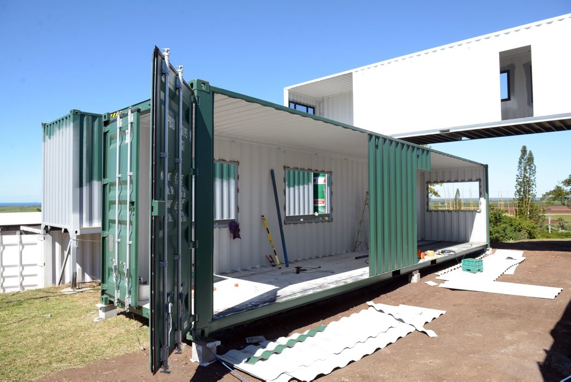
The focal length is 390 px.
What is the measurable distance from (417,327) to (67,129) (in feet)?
22.6

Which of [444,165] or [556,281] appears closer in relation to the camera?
[556,281]

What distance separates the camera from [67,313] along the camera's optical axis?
5.96 meters

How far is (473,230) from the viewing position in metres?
12.9

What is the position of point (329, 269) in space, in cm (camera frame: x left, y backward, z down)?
(-88, -777, 156)

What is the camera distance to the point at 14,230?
9.41 meters

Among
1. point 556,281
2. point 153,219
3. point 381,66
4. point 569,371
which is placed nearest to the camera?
point 153,219

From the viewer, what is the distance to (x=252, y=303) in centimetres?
500

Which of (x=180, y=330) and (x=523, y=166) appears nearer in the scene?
(x=180, y=330)

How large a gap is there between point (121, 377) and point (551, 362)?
4.76 m

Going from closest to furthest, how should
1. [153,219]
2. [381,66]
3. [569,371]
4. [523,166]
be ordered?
1. [153,219]
2. [569,371]
3. [381,66]
4. [523,166]

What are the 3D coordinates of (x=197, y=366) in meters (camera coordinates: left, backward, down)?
(0.96, -4.25, 1.92)

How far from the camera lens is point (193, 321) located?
13.3 feet

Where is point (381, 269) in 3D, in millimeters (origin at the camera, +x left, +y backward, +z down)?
(-1772, -7184, 1457)

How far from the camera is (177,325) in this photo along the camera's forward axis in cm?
365

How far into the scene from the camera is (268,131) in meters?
6.98

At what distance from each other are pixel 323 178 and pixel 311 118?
4.10 meters

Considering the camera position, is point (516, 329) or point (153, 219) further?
point (516, 329)

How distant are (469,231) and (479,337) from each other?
8325 mm

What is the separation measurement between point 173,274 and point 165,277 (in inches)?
11.1

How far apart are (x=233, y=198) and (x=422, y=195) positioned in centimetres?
883

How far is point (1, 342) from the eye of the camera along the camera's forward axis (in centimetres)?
479

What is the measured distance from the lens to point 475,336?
543cm
